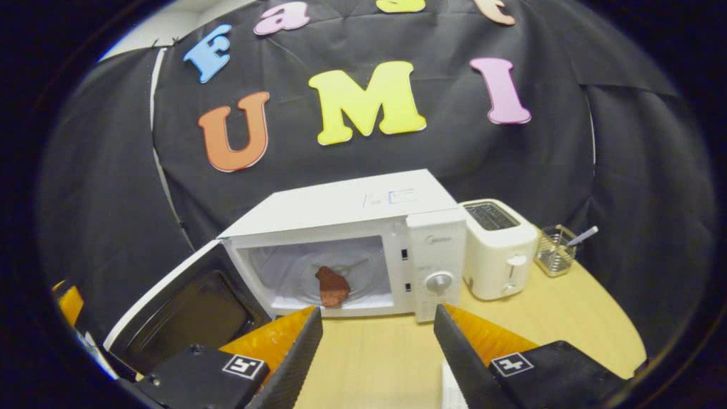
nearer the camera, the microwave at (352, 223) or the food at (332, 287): the microwave
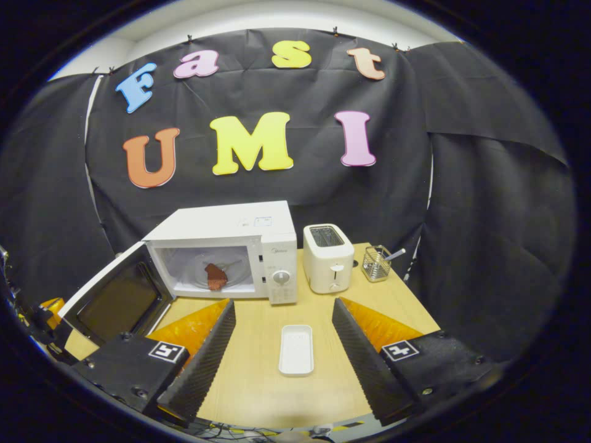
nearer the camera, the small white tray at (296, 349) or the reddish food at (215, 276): the small white tray
